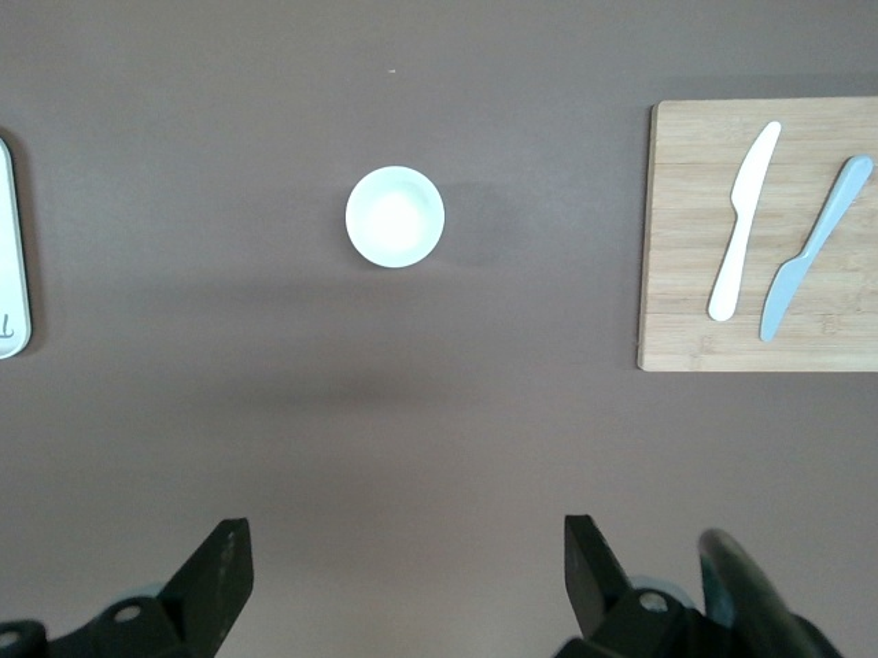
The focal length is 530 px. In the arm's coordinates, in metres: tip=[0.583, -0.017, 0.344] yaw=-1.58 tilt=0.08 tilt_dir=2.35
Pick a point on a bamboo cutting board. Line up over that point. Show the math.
Bamboo cutting board: at (703, 137)
Spot straight below the gripper: (447, 331)
Error right in the image ≈ 0.221 m
Error up in the image ≈ 0.172 m
Image right, in the arm's axes = (cos(yaw), sin(yaw)) = (cos(-1.58), sin(-1.58)) = (-0.009, -1.000)
Image up, in the arm's axes = (-sin(yaw), cos(yaw)) = (1.000, -0.009)
Move = error right × image right + error up × image up = 0.221 × (-0.009, -1.000) + 0.172 × (1.000, -0.009) = (0.170, -0.223) m
New position = tip + move = (0.583, -0.017) + (0.170, -0.223) = (0.753, -0.240) m
Length of the move = √(0.170² + (-0.223)²) = 0.280 m
Lined up before the move (within 0.02 m)? 0.280 ≥ 0.02, so no
